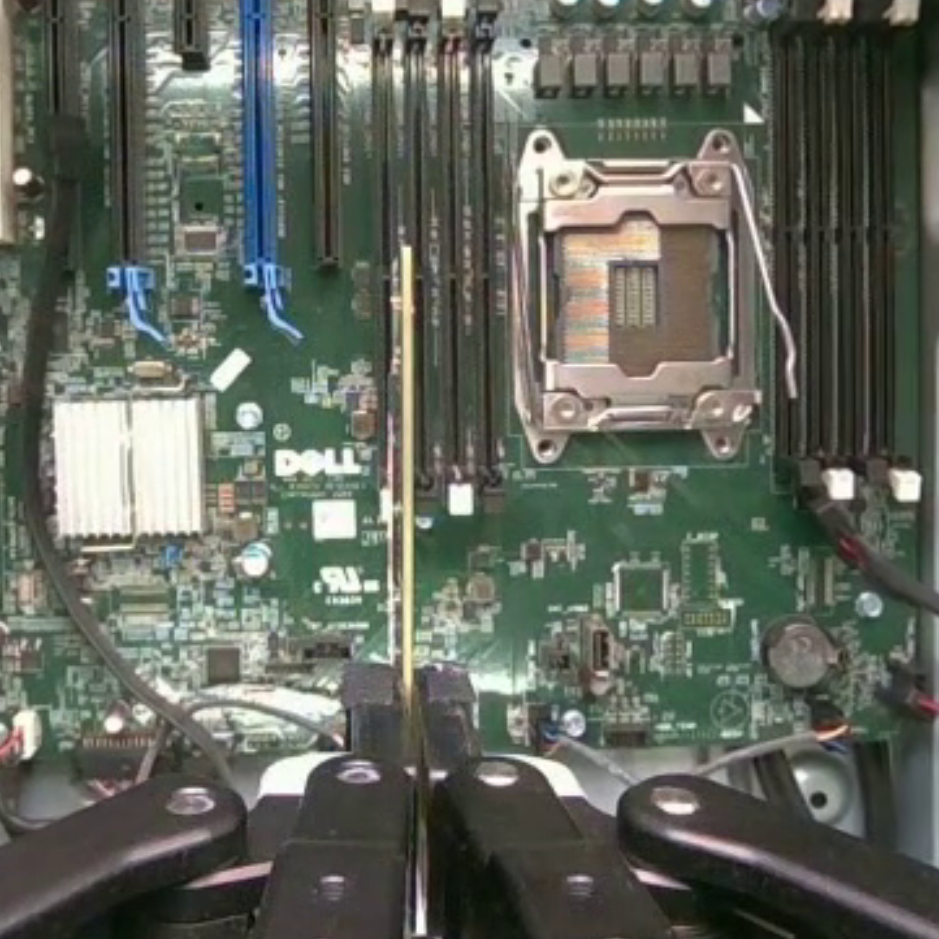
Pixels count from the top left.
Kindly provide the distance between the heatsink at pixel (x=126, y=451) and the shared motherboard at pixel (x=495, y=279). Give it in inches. 5.0in
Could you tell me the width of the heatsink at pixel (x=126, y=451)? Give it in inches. 1.8in
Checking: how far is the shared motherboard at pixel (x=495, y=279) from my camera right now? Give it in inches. 12.6in
